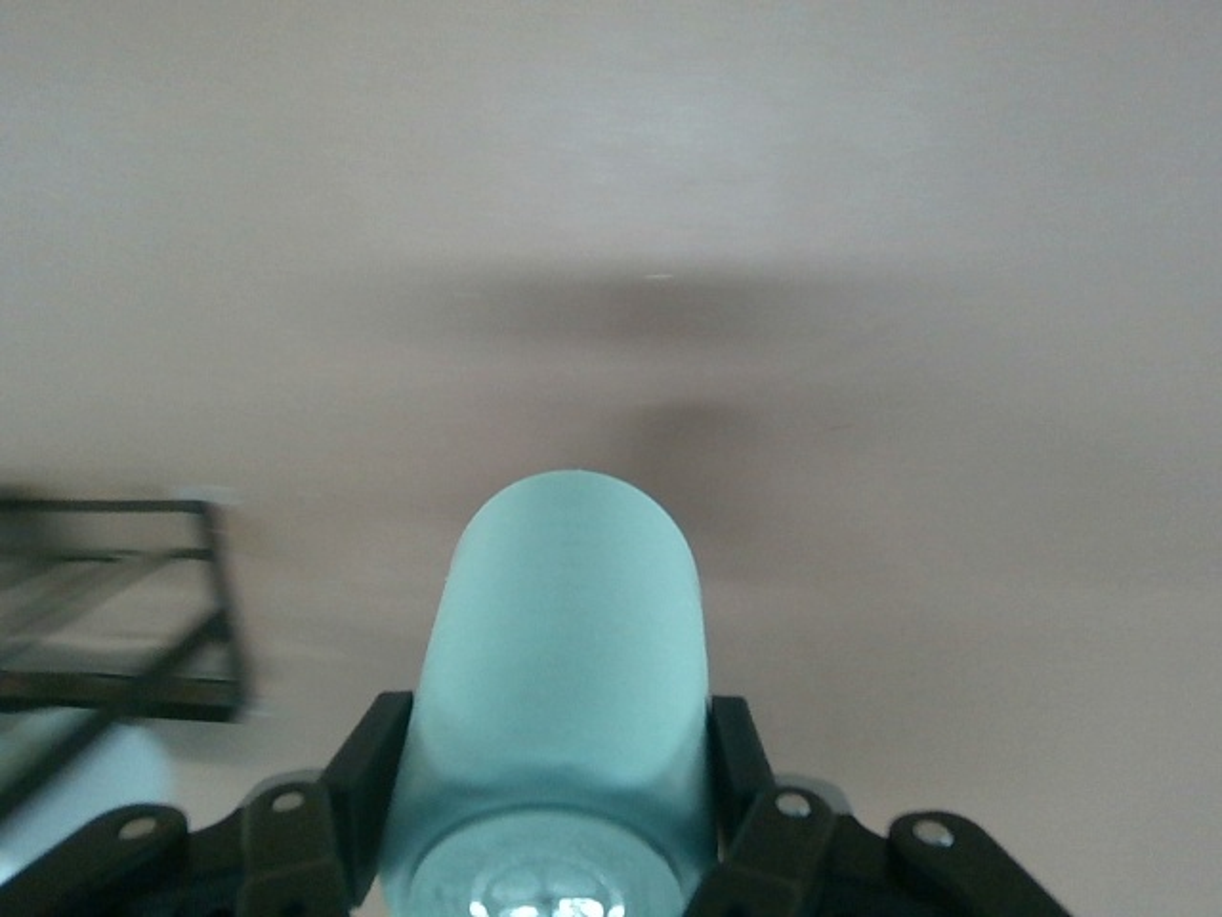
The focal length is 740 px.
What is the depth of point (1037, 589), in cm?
36.9
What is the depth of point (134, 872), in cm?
9.8
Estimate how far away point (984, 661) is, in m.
0.384
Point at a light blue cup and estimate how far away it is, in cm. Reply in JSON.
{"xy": [554, 788], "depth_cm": 11.2}
